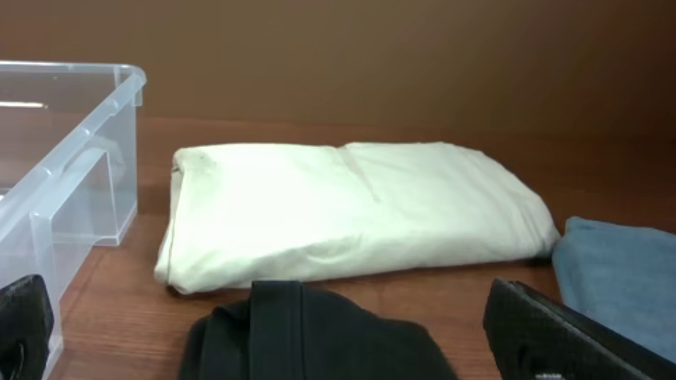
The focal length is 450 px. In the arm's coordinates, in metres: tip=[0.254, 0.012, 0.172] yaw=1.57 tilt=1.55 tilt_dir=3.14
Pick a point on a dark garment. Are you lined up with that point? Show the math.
Dark garment: at (291, 338)
Going straight down, the gripper lands: below the picture
Gap right in the picture ≈ 0.011 m
Gap up in the picture ≈ 0.106 m
Picture right, in the arm's axes = (cos(yaw), sin(yaw)) = (cos(1.57), sin(1.57)) = (0.001, 1.000)
Picture up, in the arm's axes = (-sin(yaw), cos(yaw)) = (-1.000, 0.001)
Move = gap right × picture right + gap up × picture up = 0.011 × (0.001, 1.000) + 0.106 × (-1.000, 0.001) = (-0.106, 0.011) m
New position = tip + move = (0.254, 0.012) + (-0.106, 0.011) = (0.148, 0.023) m
Distance to move = √((-0.106)² + 0.011²) = 0.107 m
Lined up (within 0.02 m)? 0.107 ≥ 0.02, so no
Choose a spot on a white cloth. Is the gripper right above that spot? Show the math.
White cloth: at (300, 213)
Going straight down, the gripper lands: below the picture
Gap right in the picture ≈ 0.021 m
Gap up in the picture ≈ 0.237 m
Picture right, in the arm's axes = (cos(yaw), sin(yaw)) = (cos(1.57), sin(1.57)) = (0.001, 1.000)
Picture up, in the arm's axes = (-sin(yaw), cos(yaw)) = (-1.000, 0.001)
Move = gap right × picture right + gap up × picture up = 0.021 × (0.001, 1.000) + 0.237 × (-1.000, 0.001) = (-0.237, 0.021) m
New position = tip + move = (0.254, 0.012) + (-0.237, 0.021) = (0.017, 0.033) m
Distance to move = √((-0.237)² + 0.021²) = 0.238 m
Lined up (within 0.02 m)? 0.238 ≥ 0.02, so no
